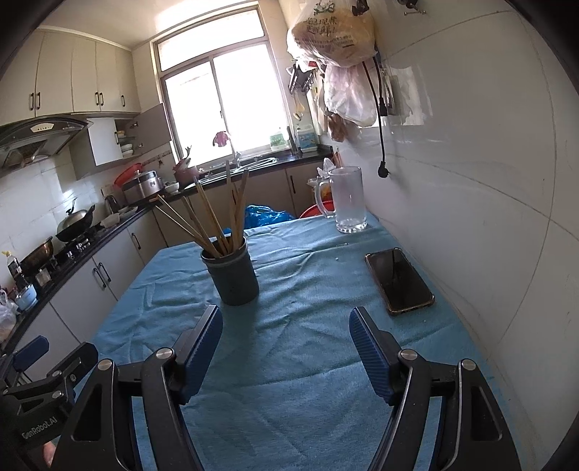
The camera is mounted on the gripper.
- What's the depth to the spot at pixel (x=323, y=436)?
- approx. 163 millimetres
- Judging from the image, how far is the spot at pixel (x=323, y=436) from the spot at pixel (x=386, y=355)?
- approx. 173 millimetres
- Estimate the depth separation of the spot at pixel (x=293, y=163) relative to the spot at pixel (x=445, y=105).
- approx. 1146 millimetres
- Which of the spot at pixel (x=126, y=345) and the spot at pixel (x=257, y=242) is at the front, depth-wise?
- the spot at pixel (x=126, y=345)
- The spot at pixel (x=437, y=247) — depth?
- approx. 473 millimetres
- The spot at pixel (x=386, y=355) is how far from the camera?
- approx. 73 millimetres
